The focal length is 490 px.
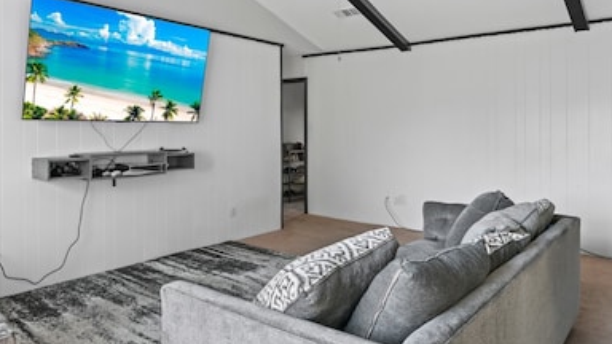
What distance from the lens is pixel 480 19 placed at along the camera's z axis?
16.8 feet

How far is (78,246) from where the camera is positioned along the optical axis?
166 inches

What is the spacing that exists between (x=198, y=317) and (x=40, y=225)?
288cm

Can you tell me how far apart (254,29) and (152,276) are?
2.99 m

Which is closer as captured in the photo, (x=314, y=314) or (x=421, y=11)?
(x=314, y=314)

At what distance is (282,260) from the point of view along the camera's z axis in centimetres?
480

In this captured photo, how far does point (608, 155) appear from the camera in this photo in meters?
4.85

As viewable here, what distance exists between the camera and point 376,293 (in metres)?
1.61

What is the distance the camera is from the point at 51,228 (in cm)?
404

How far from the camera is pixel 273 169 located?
6161 millimetres

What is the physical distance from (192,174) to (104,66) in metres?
1.53

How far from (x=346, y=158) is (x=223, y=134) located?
199 cm

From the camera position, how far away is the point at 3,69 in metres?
3.62

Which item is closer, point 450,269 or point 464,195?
point 450,269

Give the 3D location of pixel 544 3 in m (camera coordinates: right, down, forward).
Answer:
(2.29, -1.62, 4.57)

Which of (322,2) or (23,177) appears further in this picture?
(322,2)

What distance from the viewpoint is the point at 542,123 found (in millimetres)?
5169

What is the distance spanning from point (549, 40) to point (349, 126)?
266cm

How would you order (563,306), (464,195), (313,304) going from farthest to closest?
(464,195), (563,306), (313,304)

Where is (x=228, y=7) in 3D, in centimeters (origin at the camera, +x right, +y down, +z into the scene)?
(-86, -184, 524)

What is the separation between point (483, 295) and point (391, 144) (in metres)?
4.72

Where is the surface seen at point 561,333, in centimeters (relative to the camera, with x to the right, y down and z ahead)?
(138, 86, 274)

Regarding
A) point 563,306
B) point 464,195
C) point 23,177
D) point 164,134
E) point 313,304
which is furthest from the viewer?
point 464,195
